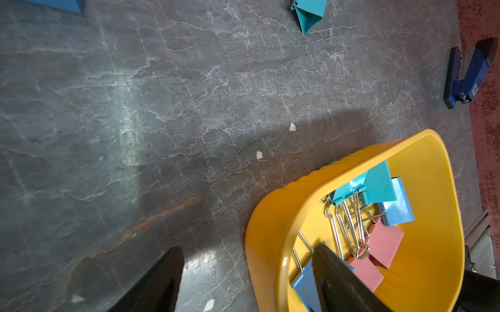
What forward distance along the approach axis separates the fingertips from the teal binder clip @ (x=308, y=16), in inches? -> 6.3 in.
Does aligning the hand with the teal binder clip @ (x=308, y=16) involve moving right? -> Yes.
